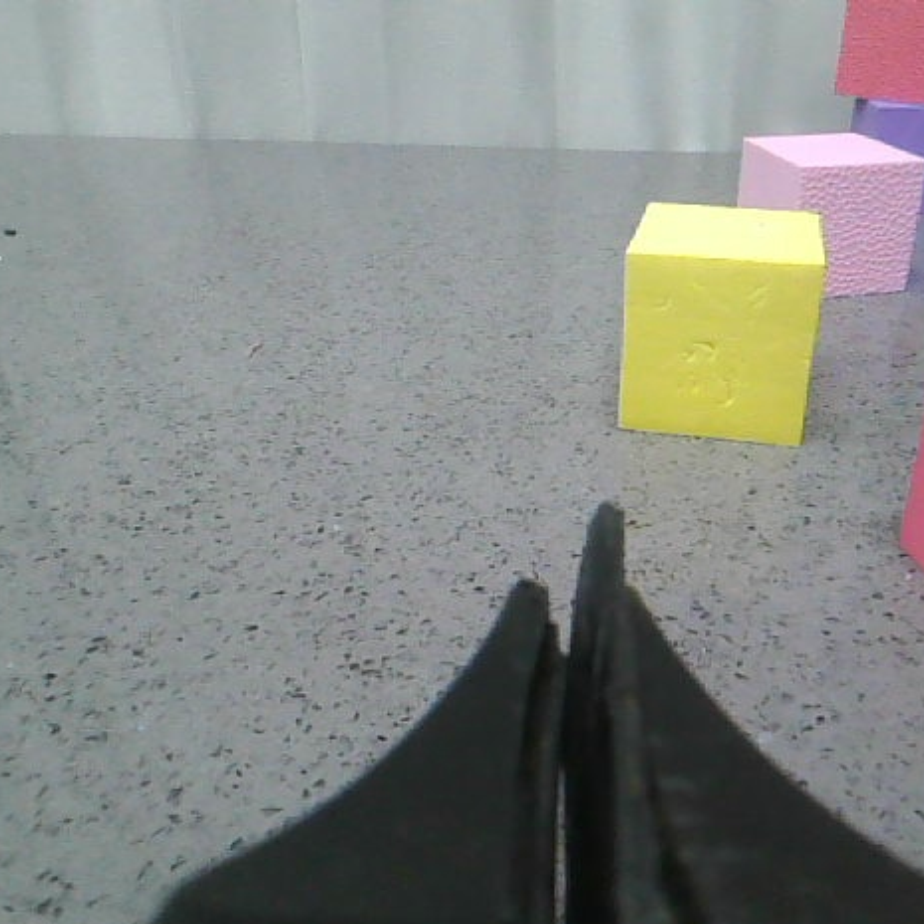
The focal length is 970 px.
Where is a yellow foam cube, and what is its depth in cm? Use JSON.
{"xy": [726, 283], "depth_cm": 29.6}
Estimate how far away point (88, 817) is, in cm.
18.3
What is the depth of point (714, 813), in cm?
7.1
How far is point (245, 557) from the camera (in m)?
0.258
